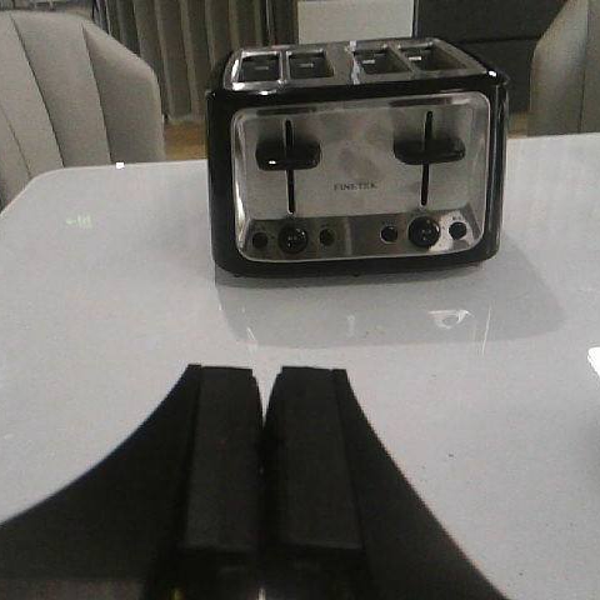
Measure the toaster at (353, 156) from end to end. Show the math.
Real span ≈ 25.0 cm
Edges: (207, 161), (504, 151)
Span in pixels = √((504 − 207)² + (161 − 151)²) = 297 px
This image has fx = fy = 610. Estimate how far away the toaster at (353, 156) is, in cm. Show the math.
Distance from the camera = focal length × real span / span in pixels = 610 × 25.0 / 297 = 51.3 cm
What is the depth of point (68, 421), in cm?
42.4
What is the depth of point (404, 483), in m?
0.085
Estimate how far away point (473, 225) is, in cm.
53.8
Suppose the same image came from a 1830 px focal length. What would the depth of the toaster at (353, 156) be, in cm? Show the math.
Distance from the camera = focal length × real span / span in pixels = 1830 × 25.0 / 297 = 154.0 cm
